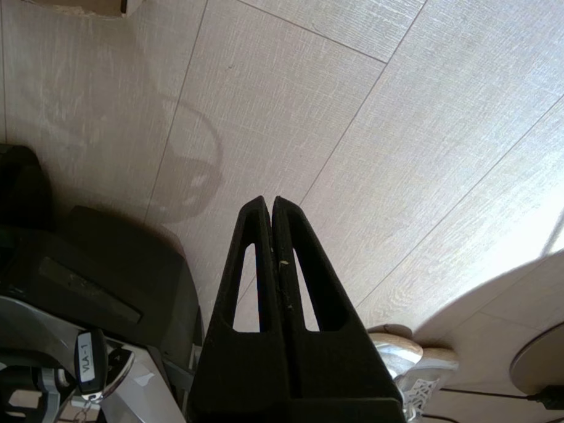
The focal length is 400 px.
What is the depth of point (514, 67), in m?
0.422
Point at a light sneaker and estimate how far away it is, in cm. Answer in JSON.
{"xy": [398, 349], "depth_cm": 71.5}
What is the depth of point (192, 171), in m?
0.536
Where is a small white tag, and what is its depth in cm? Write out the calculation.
Location: (83, 341)
Edge pixels: (83, 334), (87, 381)
Size in the image = √((87 - 83)² + (381 - 334)²) = 47 px
Actual size ≈ 4.0 cm
Depth = focal length × actual size / size in the image = 400 × 4.0 / 47 = 34.0 cm
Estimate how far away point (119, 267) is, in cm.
47.1
